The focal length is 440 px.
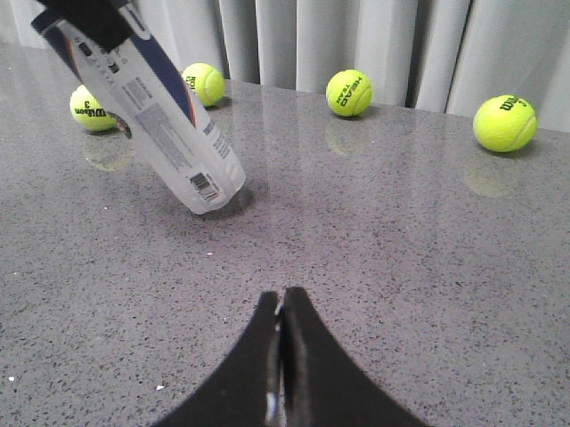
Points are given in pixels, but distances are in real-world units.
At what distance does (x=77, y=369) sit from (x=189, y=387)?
0.263ft

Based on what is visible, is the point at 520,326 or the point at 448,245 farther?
the point at 448,245

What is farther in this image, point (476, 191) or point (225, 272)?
point (476, 191)

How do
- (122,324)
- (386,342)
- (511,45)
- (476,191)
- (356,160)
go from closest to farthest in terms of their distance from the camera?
(386,342), (122,324), (476,191), (356,160), (511,45)

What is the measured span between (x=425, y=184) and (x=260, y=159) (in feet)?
0.65

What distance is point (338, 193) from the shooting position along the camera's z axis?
0.47 meters

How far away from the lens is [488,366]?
0.29 meters

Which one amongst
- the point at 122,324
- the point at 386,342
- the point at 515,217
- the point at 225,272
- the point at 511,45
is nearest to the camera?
the point at 386,342

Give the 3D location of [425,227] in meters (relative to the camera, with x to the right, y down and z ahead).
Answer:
(0.136, 0.023, 0.417)

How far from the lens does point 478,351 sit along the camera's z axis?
0.978 ft

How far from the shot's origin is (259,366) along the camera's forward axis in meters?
0.08

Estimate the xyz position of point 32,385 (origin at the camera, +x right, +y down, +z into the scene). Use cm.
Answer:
(-16.3, 12.0, 28.9)

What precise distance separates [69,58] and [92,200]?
0.619ft

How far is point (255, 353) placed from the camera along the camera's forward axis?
0.08 metres

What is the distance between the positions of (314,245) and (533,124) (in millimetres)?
308

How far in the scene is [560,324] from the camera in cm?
31.4

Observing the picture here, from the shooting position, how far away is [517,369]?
0.935 feet

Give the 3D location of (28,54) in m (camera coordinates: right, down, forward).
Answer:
(-0.601, -0.351, 1.046)

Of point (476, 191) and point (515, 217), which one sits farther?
point (476, 191)

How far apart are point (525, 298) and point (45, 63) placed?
1027 millimetres

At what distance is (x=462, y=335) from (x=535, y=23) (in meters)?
0.45

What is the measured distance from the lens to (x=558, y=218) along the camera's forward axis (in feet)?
1.38

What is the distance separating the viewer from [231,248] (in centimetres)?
40.1
